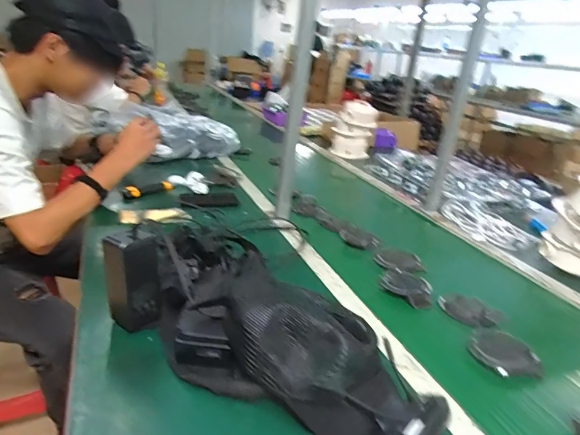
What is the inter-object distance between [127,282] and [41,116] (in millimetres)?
855

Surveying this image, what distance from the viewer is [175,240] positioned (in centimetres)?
68.1

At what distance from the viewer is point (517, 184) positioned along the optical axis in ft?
4.12

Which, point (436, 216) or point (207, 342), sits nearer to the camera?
point (207, 342)

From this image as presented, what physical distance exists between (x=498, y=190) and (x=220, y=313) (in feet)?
3.42

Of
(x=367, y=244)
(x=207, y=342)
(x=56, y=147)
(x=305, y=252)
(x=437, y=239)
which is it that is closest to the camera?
(x=207, y=342)

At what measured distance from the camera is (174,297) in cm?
59.6

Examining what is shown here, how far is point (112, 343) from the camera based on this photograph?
542mm

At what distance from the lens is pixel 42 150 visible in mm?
1196

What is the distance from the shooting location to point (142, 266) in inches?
21.36

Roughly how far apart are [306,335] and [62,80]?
1030 mm

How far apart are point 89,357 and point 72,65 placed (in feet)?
2.76

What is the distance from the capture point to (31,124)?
1079 mm

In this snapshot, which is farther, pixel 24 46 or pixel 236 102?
pixel 236 102

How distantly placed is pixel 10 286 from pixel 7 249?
0.616 ft

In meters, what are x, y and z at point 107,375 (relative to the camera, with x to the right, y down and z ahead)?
(-0.220, 0.191, 0.491)

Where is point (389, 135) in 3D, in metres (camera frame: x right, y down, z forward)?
(0.457, -0.377, 1.873)

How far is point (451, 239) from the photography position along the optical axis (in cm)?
102.3

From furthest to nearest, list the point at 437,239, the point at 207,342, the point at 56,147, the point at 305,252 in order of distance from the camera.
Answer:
the point at 56,147, the point at 437,239, the point at 305,252, the point at 207,342

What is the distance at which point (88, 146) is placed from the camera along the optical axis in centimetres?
125.8

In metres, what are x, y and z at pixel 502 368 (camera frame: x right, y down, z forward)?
(0.299, 0.213, 0.573)

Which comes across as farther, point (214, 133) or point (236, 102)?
point (236, 102)

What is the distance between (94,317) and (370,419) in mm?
403
